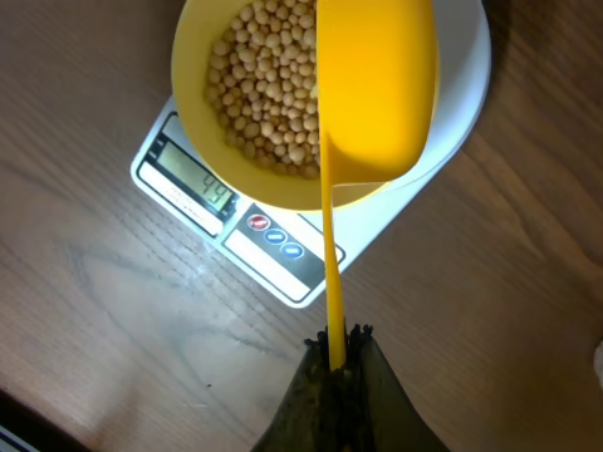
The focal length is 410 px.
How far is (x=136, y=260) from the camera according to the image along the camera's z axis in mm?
315

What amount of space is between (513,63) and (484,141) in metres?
0.05

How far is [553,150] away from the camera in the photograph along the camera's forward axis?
0.792 ft

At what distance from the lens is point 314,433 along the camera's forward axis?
0.06 metres

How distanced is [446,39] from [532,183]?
4.40 inches

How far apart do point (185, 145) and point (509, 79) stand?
0.20 meters

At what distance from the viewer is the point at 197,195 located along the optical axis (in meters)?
0.27

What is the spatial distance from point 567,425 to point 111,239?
1.219 ft

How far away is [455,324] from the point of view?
0.29 m

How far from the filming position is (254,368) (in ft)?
1.07

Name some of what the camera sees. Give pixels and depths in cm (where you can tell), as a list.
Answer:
- scale [278, 251]: 27.3 cm
- yellow scoop [374, 75]
- bowl [200, 119]: 20.2 cm

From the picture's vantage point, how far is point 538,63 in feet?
0.75

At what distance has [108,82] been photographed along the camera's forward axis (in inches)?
10.96

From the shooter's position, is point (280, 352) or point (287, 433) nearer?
point (287, 433)

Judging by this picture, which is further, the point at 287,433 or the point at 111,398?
the point at 111,398

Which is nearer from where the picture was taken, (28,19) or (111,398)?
(28,19)

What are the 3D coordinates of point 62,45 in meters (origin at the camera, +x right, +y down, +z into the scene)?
(-0.157, -0.119, 0.277)

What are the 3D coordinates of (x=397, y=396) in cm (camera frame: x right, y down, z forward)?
(1.6, 2.8, 6.5)
